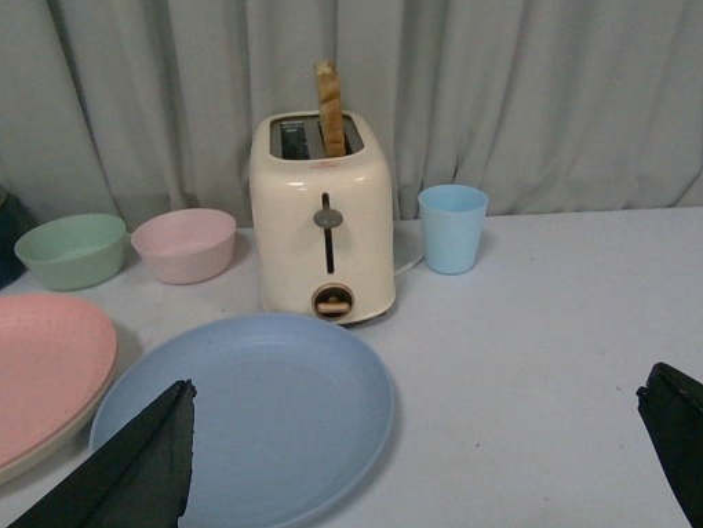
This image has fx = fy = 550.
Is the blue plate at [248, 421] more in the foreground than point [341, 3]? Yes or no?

Yes.

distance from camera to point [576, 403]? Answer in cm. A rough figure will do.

45 cm.

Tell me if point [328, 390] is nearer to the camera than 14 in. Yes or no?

No.

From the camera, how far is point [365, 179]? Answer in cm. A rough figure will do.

47 cm.

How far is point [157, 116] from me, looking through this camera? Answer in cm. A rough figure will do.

62 cm.

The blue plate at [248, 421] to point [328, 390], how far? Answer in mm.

70 mm.

